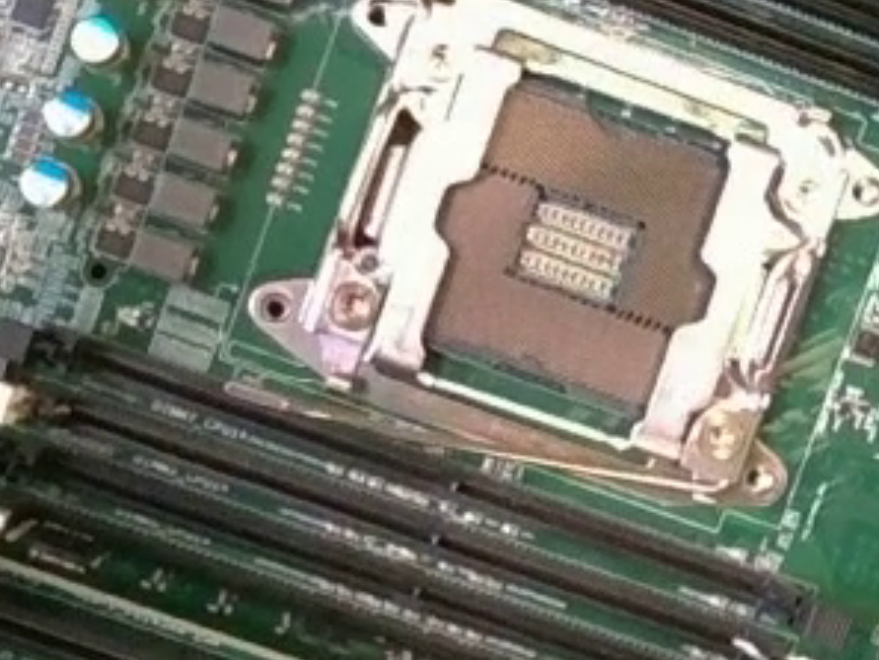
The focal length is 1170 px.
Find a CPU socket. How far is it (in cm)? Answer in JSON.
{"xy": [593, 238], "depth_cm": 21.2}
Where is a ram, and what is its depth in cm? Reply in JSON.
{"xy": [368, 623], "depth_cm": 20.7}
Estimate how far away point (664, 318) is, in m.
0.210
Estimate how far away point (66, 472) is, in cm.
20.5
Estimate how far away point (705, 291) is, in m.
0.210
